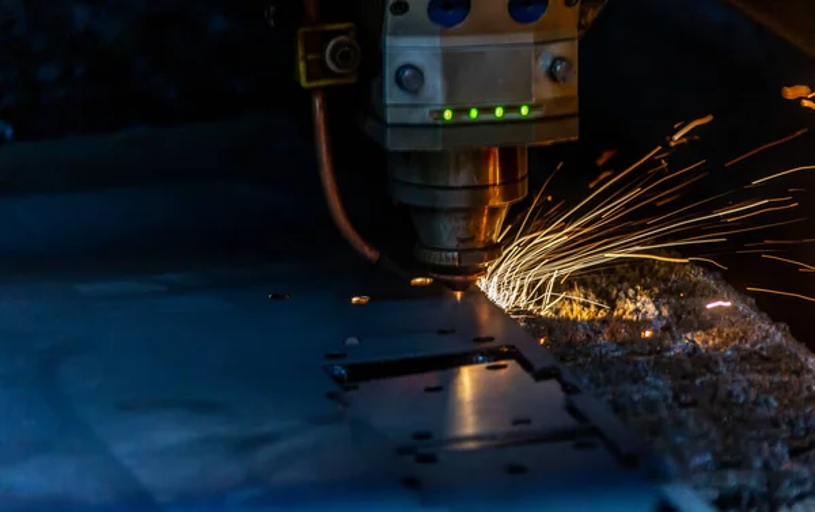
For my depth test, please say which of the spot at (251,75) and the metal clamp is the farther object. -> the spot at (251,75)
How far off is the spot at (185,364) from whoever took this picture? A rough figure will do. Spell it out. -> seventy-nine centimetres
Tell me the distance between the camera and the metal cutting nozzle. A rough figure will do. Spell it out. -> eighty-four centimetres
Depth of the spot at (478,185) from the viewer? A rough figure will do. Spell it out. -> eighty-three centimetres
What is the distance between the camera and the spot at (698,266)? A rough figure will do. Spell it out. -> ninety-five centimetres
what is distance between the spot at (698,266) and the metal clamp at (328,55)
A rough figure will do. Spell it out. -> twenty-six centimetres
